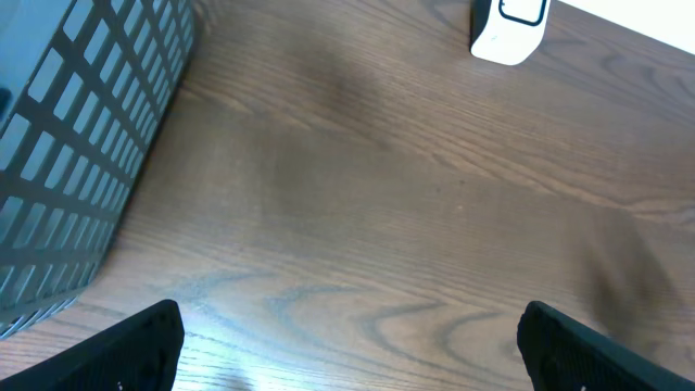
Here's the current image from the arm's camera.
What distance separates the surface at x=592, y=93 from the camera? Answer in a sentence. Answer: Along the camera's viewing axis, the surface at x=592, y=93 is 0.577 meters out.
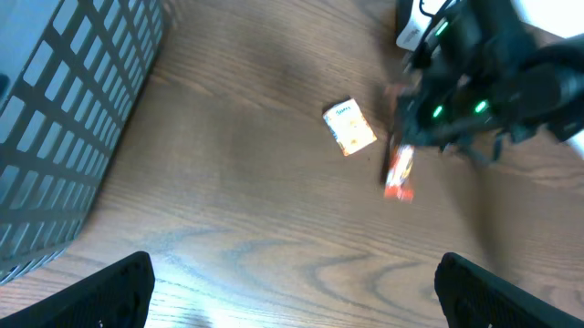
What distance separates the surface at x=199, y=109 from the camera? Answer in a sentence. Answer: Along the camera's viewing axis, the surface at x=199, y=109 is 0.424 meters out.
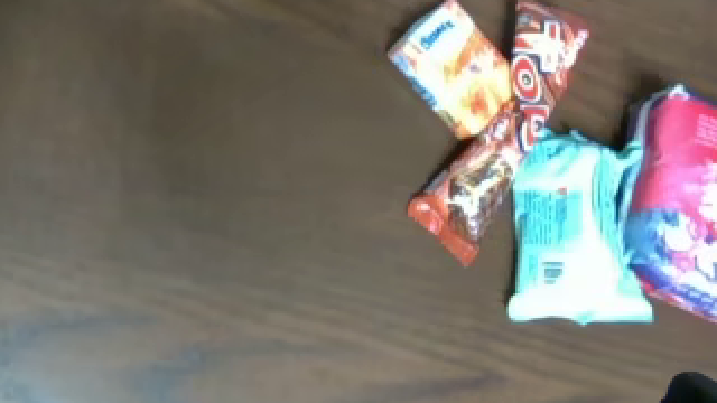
What distance separates the surface at x=500, y=146 from the camera? Answer in a sentence. Answer: Along the camera's viewing axis, the surface at x=500, y=146 is 0.451 meters out.
